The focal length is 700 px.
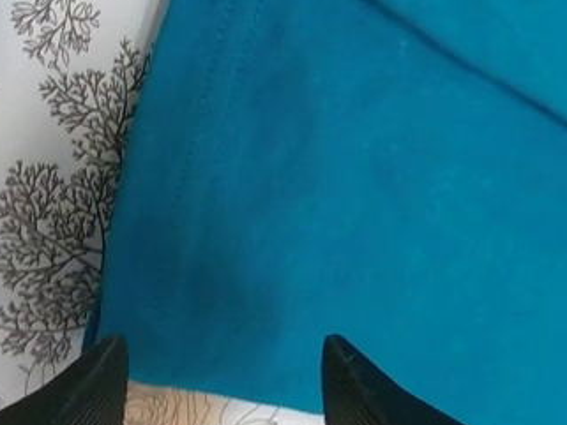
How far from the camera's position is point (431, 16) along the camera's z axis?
18.3 cm

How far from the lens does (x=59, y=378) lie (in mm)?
113

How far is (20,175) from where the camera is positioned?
0.155 m

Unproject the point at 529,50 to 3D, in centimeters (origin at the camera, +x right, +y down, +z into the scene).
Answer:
(6.6, -4.4, 19.7)

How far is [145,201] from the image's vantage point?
0.164 meters

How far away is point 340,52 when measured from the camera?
0.582 ft

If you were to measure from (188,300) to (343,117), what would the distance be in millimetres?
61

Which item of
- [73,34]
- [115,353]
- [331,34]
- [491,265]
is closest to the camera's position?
[115,353]

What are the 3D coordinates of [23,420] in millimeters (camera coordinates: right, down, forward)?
(-36, 29, 92)

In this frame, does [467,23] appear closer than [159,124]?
No

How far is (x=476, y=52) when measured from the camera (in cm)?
19.0

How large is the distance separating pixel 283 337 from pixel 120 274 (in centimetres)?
4.8

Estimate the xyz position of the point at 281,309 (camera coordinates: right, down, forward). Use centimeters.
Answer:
(-0.1, 2.6, 18.4)

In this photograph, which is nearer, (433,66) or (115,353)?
(115,353)

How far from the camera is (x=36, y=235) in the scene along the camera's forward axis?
15.8cm

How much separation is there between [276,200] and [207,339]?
4.0 cm

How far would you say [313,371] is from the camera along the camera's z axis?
190 mm

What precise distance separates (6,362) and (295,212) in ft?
0.266

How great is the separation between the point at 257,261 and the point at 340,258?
24mm

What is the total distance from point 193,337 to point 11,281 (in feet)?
0.155

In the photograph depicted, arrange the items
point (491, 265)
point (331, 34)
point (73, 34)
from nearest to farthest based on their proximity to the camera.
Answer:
point (73, 34), point (331, 34), point (491, 265)

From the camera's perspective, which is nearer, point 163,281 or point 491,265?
point 163,281

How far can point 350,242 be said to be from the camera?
0.616ft
